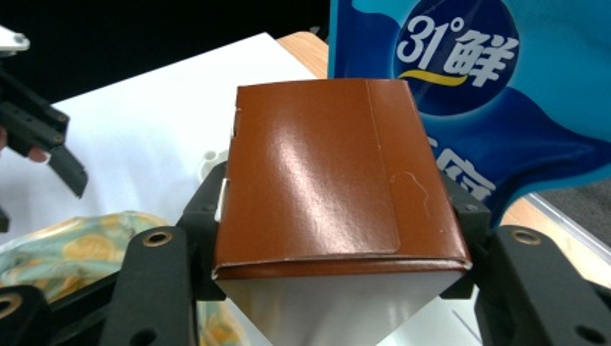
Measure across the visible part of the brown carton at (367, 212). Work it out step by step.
True size ≈ 5.3 cm
Opposite edges: (222, 212), (453, 212)
Apparent size = 453 − 222 = 231 px
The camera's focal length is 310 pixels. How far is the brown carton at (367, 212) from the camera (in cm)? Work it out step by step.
Depth = focal length × true size ÷ apparent size = 310 × 5.3 ÷ 231 = 7.1 cm
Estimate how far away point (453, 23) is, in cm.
15.0
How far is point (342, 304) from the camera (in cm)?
8.1
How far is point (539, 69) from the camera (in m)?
0.13
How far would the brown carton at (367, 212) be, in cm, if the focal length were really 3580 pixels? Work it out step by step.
Depth = focal length × true size ÷ apparent size = 3580 × 5.3 ÷ 231 = 82.1 cm
